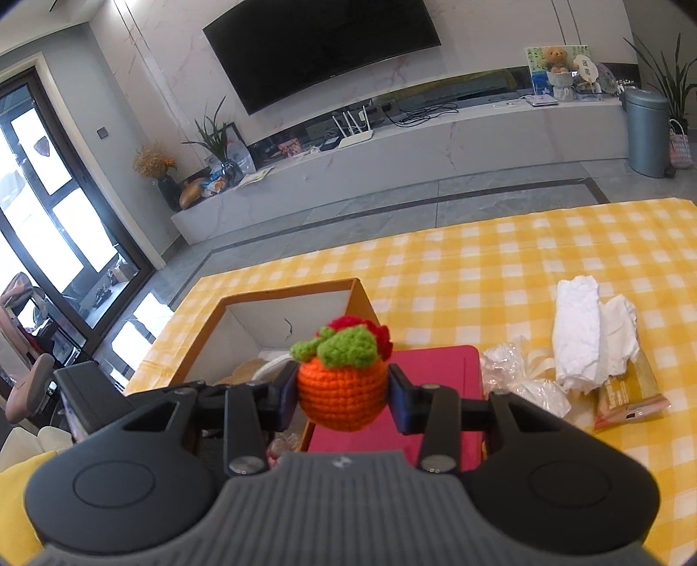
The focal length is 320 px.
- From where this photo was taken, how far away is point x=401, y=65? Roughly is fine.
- 135 cm
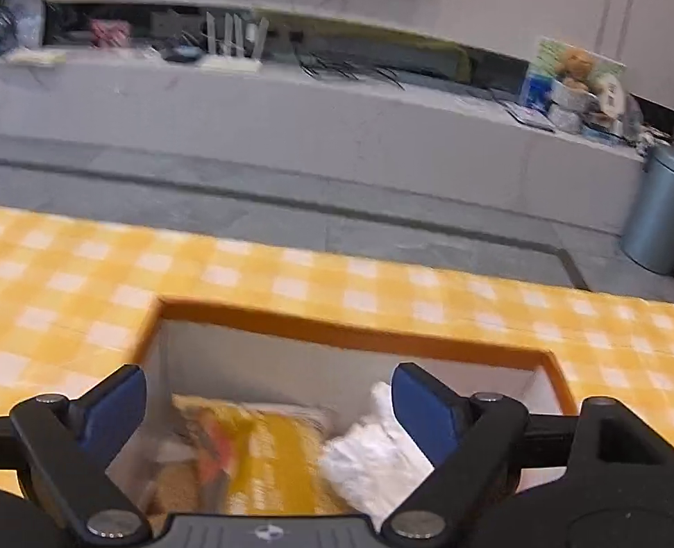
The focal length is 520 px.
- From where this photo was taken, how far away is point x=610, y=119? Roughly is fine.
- 159 cm
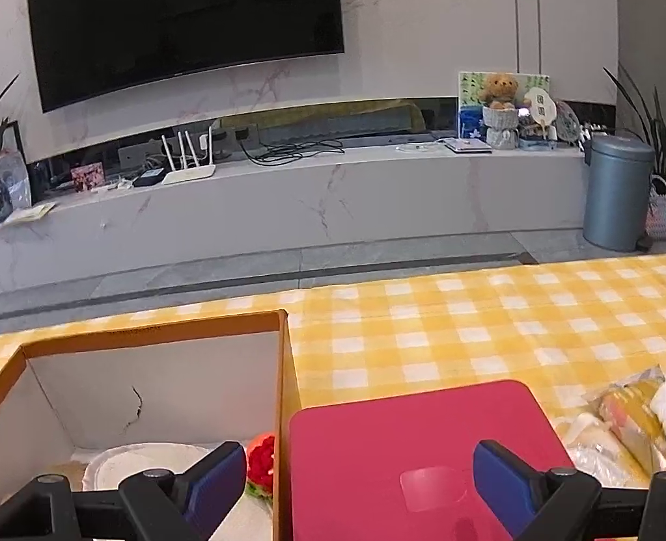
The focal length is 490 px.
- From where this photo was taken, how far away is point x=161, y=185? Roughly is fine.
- 160 cm
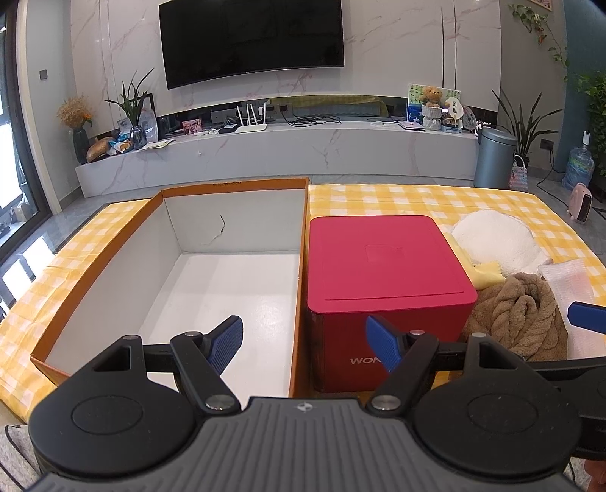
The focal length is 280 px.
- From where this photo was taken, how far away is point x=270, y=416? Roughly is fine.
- 6 cm
